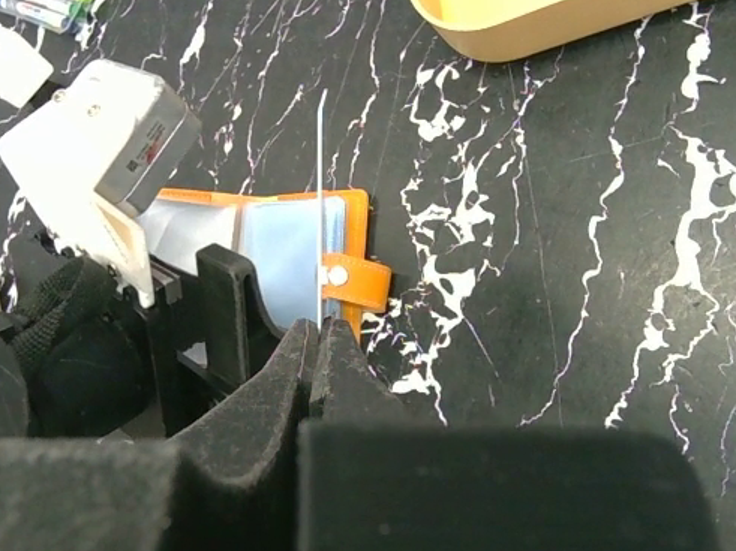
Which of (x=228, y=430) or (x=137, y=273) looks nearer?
(x=228, y=430)

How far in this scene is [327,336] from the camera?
0.127 meters

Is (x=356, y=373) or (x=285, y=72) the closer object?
(x=356, y=373)

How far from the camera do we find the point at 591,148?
0.291m

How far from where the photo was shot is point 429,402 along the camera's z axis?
0.309m

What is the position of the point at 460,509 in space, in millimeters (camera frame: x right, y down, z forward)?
(4, 11, 32)

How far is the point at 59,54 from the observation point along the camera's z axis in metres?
0.493

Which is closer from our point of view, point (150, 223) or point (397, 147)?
point (397, 147)

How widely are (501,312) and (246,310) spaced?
0.411ft

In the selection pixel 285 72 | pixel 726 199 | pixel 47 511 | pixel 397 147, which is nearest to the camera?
pixel 47 511

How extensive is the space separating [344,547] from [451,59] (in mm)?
328

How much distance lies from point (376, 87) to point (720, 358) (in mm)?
211

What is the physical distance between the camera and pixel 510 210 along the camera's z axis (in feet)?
0.999

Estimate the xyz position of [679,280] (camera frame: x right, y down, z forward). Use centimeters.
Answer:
(12.7, 0.2, 26.6)

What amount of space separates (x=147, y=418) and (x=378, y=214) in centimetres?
15.6

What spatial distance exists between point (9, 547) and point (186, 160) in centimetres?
40.2

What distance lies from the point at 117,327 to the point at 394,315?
141 millimetres

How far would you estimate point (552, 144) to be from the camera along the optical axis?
0.300m

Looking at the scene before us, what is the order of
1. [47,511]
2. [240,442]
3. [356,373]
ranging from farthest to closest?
[356,373]
[240,442]
[47,511]

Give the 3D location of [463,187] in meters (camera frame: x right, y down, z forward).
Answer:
(0.046, -0.043, 0.317)

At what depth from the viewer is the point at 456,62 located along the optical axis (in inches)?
12.97

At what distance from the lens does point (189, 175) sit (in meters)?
0.406

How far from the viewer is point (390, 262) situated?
330 millimetres
